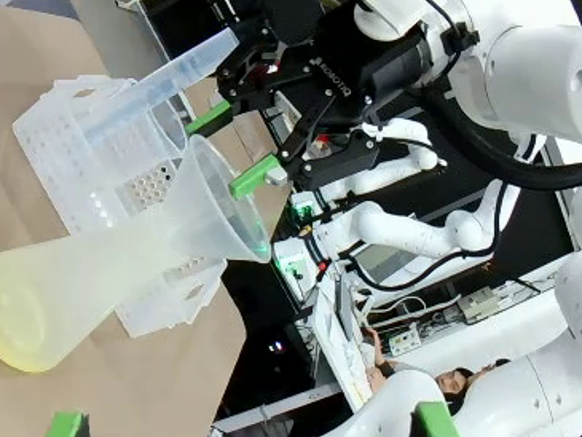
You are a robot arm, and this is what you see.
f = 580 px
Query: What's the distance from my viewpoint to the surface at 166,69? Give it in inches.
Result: 22.1 inches
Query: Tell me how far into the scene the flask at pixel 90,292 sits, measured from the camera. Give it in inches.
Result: 15.4 inches
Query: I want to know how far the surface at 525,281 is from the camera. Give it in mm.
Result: 4632 millimeters
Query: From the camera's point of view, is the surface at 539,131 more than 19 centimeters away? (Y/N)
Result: Y
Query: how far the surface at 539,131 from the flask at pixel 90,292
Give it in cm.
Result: 37.4 centimeters
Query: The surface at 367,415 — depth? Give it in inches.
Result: 32.8 inches
